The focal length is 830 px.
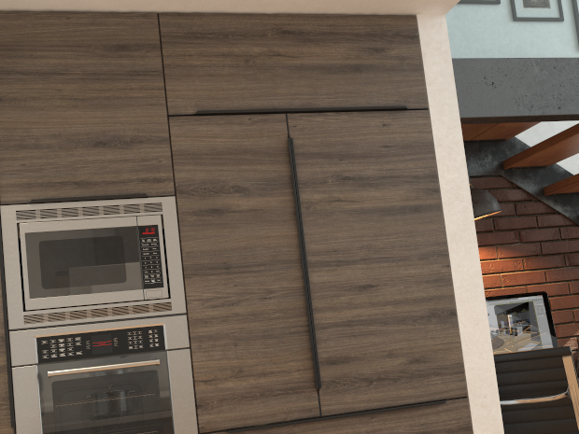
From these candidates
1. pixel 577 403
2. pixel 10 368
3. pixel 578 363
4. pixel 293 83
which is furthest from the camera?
pixel 578 363

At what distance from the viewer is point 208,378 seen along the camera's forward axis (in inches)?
114

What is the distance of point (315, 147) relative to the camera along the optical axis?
3180 millimetres

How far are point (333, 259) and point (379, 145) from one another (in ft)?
1.64

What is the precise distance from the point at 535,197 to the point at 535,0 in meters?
1.48

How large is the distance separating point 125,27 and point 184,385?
132 cm

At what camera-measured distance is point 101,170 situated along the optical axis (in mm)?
2949

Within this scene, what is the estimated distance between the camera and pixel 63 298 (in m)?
2.83

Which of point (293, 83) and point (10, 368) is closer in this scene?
point (10, 368)

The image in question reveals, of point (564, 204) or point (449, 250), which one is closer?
point (449, 250)

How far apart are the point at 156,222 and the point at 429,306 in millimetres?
1087

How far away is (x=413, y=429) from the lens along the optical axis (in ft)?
10.1

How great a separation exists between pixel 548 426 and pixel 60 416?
8.96 ft

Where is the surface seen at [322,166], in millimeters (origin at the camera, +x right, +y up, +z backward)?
(127, 192, -3174)

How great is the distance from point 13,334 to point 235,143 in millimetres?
1038

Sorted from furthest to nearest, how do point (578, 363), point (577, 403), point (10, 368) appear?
1. point (578, 363)
2. point (577, 403)
3. point (10, 368)

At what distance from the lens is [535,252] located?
4.91 metres

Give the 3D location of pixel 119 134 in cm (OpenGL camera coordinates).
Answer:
(-61, 29, -299)

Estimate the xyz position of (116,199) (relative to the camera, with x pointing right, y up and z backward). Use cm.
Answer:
(-61, 6, -295)

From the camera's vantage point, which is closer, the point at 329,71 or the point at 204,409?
the point at 204,409

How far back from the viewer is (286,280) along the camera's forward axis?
305cm

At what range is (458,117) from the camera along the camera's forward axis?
3.37 metres

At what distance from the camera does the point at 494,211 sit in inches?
173
